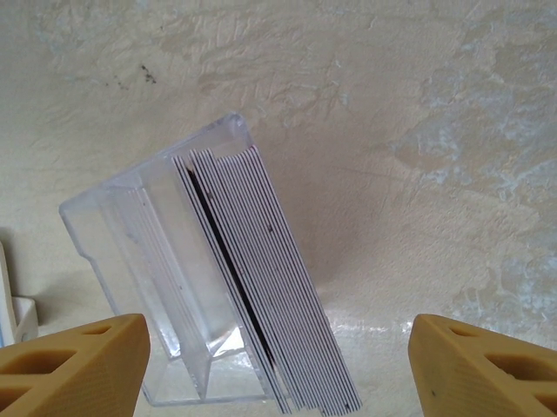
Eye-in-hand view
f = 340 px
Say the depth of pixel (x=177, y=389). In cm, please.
20.3
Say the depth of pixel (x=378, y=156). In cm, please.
16.2
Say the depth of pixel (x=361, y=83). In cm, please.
15.8
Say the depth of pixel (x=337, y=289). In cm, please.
17.8
